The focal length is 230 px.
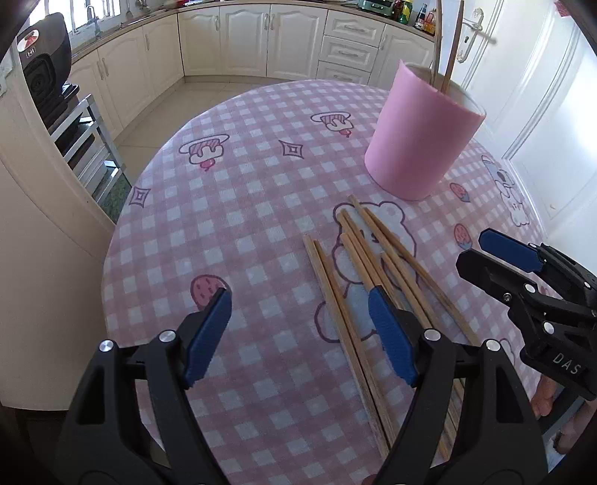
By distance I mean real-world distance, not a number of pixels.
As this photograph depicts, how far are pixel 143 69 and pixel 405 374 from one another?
6.291 ft

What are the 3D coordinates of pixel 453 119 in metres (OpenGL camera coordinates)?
(0.105, 0.076, -0.119)

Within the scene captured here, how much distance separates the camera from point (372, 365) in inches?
5.01

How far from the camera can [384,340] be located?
0.090m

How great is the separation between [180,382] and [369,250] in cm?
14.7

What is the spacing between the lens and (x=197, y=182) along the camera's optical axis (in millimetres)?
184

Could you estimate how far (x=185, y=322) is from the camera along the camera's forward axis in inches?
3.18

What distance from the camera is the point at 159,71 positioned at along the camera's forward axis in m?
1.213

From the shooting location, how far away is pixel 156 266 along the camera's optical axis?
0.468 ft

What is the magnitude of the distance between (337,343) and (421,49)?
6.056 ft

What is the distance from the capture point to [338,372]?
0.407ft

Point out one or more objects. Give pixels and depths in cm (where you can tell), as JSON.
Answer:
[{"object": "round table", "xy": [187, 231], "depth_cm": 16.0}, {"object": "white door", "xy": [552, 105]}, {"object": "pink cup", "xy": [422, 138], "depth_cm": 14.5}]

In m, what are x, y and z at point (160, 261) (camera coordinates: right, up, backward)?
(-0.102, -0.023, -0.145)

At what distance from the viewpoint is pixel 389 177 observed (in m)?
0.192

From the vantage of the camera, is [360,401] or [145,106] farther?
[145,106]

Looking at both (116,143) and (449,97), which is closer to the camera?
(449,97)

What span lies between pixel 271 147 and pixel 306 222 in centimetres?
9.1

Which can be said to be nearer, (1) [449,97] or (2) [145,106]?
(1) [449,97]
